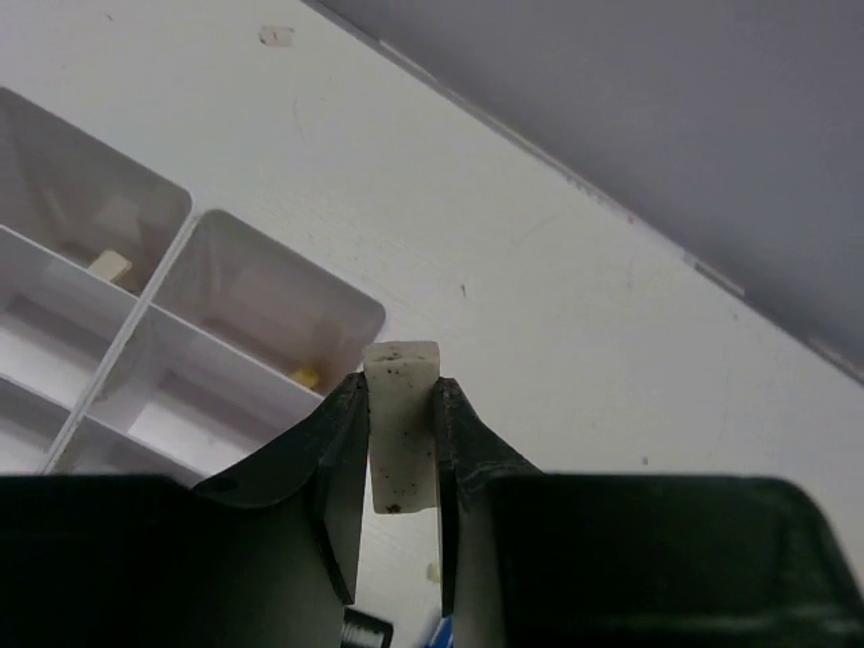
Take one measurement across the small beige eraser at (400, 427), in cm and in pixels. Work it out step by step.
True span ≈ 1.2 cm
Opposite edges: (370, 427), (431, 427)
Span in pixels = 431 - 370 = 61 px
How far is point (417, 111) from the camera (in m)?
0.468
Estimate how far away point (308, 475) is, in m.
0.078
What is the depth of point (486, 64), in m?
0.476
